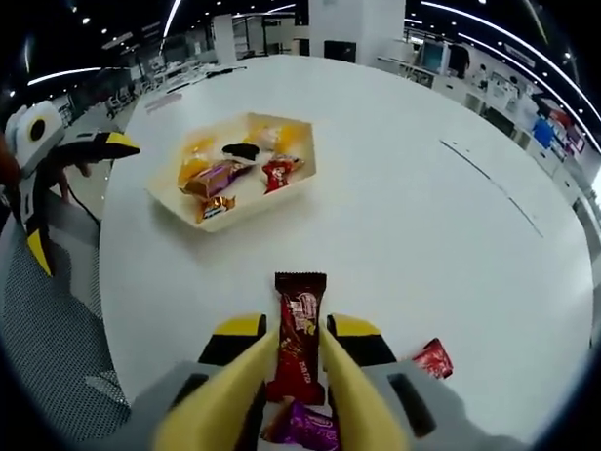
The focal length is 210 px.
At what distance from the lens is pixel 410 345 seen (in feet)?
0.394

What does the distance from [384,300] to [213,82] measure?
3.091 feet

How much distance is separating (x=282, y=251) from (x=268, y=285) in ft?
0.107

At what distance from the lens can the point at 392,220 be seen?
19.3 cm

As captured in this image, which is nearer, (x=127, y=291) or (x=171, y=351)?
(x=171, y=351)

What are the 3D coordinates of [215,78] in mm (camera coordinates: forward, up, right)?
(718, 686, -396)

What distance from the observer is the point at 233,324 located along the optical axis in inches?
3.52

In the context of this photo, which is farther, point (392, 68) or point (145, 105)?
point (392, 68)

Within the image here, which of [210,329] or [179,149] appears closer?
[210,329]

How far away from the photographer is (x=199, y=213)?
18.9 cm

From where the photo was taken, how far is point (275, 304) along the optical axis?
0.146 meters

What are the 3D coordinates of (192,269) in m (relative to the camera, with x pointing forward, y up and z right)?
(0.162, -0.039, -0.096)

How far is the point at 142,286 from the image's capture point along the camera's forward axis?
0.149 metres

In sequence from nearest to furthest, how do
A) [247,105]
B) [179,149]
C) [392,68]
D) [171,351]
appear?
1. [171,351]
2. [179,149]
3. [247,105]
4. [392,68]

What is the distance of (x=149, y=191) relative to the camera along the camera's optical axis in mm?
180

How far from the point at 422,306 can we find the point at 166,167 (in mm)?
321

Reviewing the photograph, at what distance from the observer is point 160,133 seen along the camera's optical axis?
358 mm

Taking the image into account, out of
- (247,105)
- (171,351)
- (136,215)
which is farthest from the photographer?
(247,105)

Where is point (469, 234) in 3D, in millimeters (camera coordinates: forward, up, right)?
(178, -11, 195)

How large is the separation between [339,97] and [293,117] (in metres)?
0.177

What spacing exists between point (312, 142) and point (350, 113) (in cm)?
20.6

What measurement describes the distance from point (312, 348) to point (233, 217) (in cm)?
12.2

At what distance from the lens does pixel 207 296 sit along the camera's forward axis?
0.486 ft
